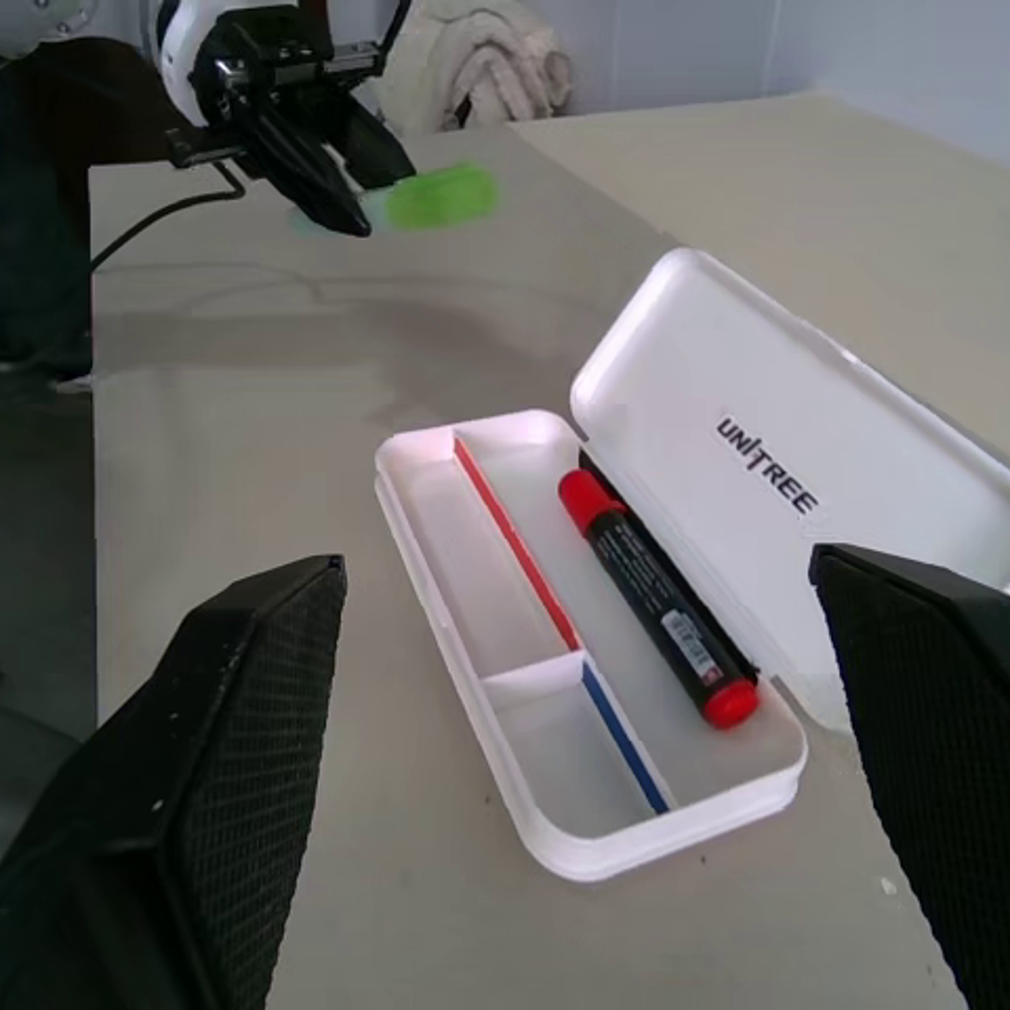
* **the red marker physical width:** 1.8 centimeters.
* **the red marker z distance from camera:** 26.1 centimeters.
